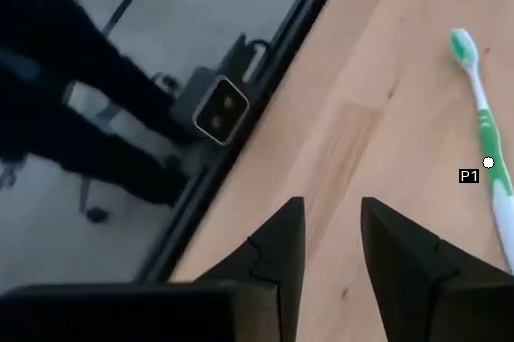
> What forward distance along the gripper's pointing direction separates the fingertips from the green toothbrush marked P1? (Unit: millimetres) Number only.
105
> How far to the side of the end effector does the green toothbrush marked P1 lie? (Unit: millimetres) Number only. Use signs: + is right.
109
